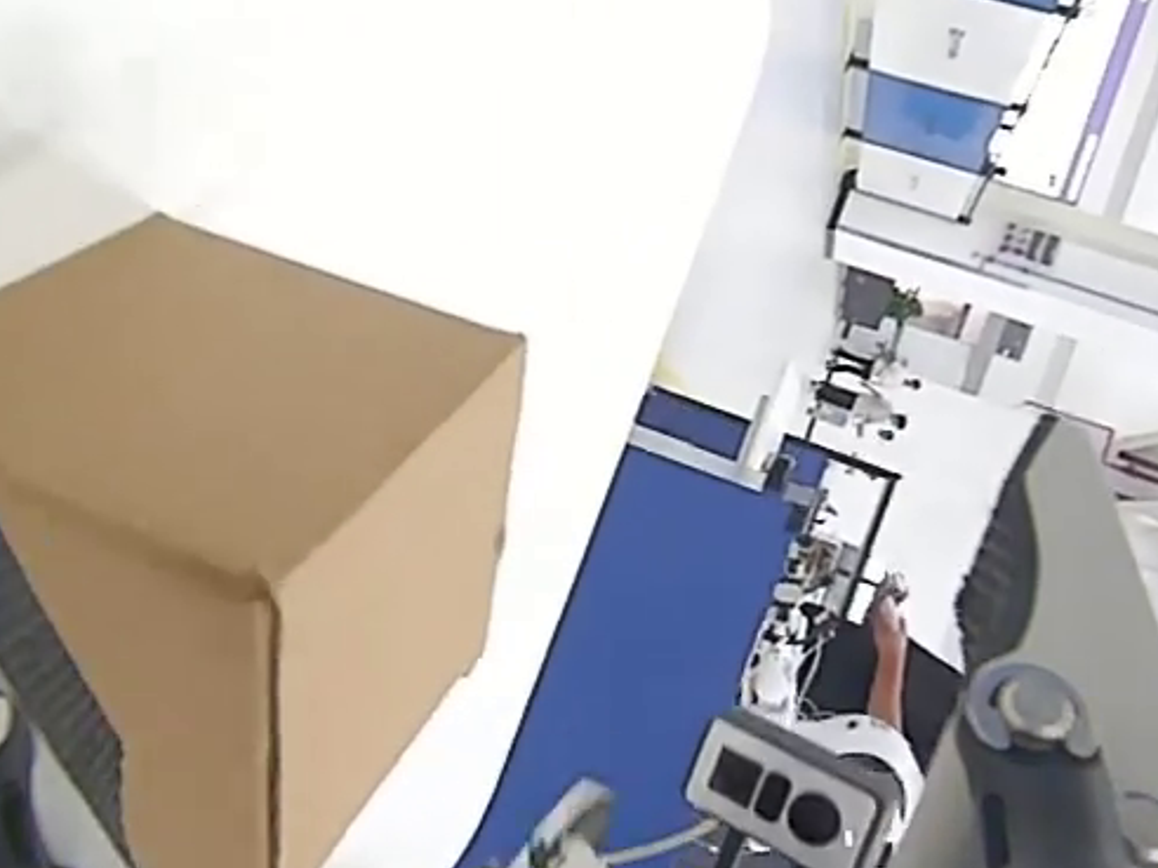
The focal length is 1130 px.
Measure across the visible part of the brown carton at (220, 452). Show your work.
Real span ≈ 10.5 cm
Edges: (77, 254), (418, 727)
Span in the image = √((418 - 77)² + (727 - 254)²) = 583 px
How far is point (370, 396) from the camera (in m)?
0.183
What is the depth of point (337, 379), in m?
0.185
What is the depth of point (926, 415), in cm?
746.3
